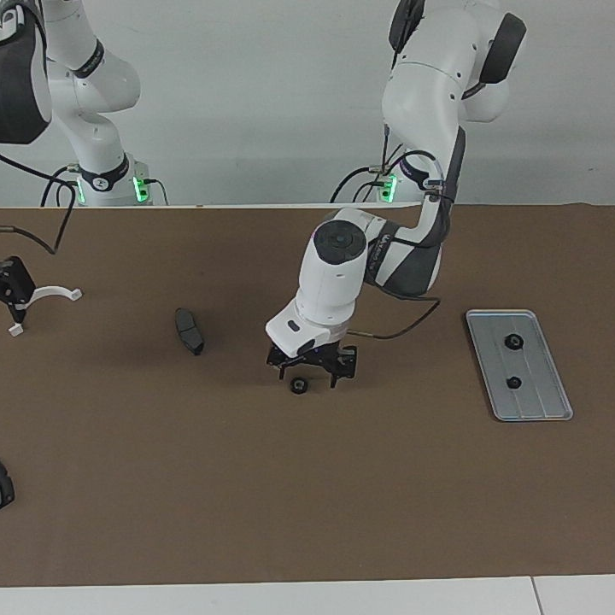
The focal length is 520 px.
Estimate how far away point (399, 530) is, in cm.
82.2
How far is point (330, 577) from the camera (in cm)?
78.3
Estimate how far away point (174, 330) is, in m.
1.033
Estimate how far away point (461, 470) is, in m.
0.881
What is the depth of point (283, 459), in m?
0.884
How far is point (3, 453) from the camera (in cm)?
88.3
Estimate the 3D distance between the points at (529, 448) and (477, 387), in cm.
13.1
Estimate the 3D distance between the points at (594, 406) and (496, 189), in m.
1.342
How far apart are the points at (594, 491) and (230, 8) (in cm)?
145.9
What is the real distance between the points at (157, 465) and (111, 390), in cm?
17.0
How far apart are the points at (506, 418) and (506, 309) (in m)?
0.244
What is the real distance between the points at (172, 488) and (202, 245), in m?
0.536
